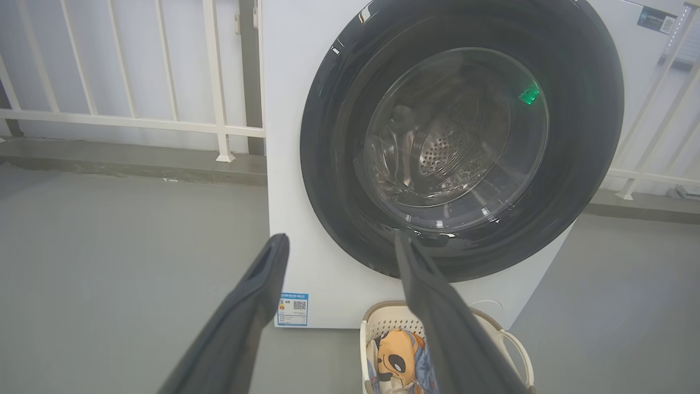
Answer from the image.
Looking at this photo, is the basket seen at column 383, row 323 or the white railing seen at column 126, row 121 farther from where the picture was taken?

white railing

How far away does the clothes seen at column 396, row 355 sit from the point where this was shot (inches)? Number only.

20.3

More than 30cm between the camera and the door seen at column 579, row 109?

Yes.

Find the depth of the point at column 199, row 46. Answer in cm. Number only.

102.2

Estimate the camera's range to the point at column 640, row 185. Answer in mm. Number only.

1362

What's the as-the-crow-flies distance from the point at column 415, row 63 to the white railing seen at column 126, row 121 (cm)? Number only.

126.6

